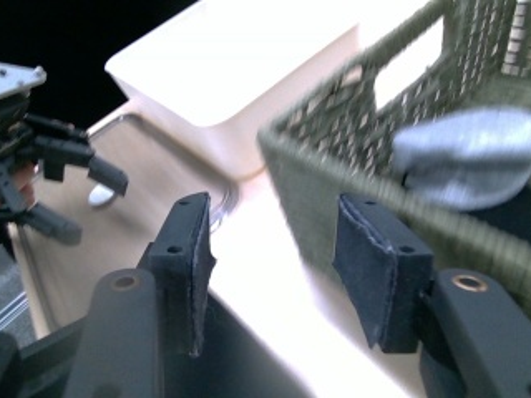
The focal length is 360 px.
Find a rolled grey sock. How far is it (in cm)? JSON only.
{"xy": [472, 156], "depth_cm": 21.4}
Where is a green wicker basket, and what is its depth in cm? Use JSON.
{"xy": [322, 166], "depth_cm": 15.9}
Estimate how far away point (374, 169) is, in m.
0.271
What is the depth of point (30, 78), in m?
0.284
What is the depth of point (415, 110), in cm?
26.6
